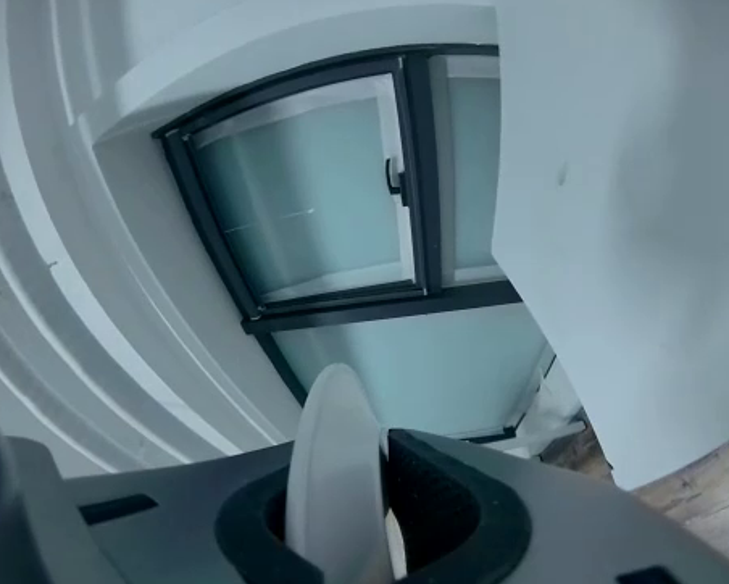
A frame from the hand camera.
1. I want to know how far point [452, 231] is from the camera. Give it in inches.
About 35.6 in
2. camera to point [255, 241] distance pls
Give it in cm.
About 95.5 cm
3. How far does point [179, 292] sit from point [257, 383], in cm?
About 61.1 cm
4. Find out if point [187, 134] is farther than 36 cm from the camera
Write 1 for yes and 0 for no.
1
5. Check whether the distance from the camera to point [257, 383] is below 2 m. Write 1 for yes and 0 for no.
1
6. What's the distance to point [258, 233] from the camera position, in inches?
About 36.8 in
